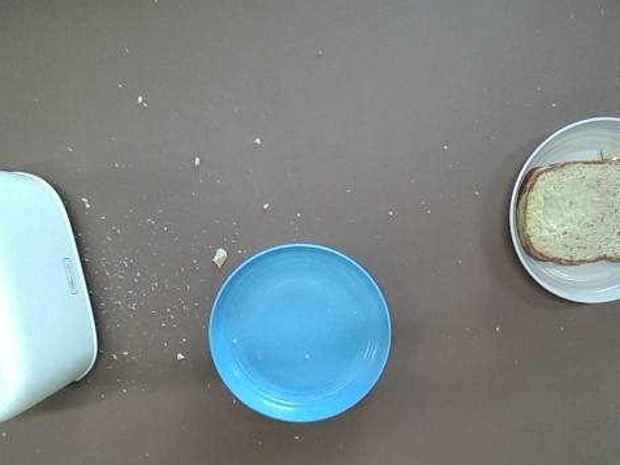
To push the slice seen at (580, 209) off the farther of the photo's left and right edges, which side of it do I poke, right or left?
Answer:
Right.
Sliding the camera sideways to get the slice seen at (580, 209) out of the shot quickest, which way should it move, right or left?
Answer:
Left.
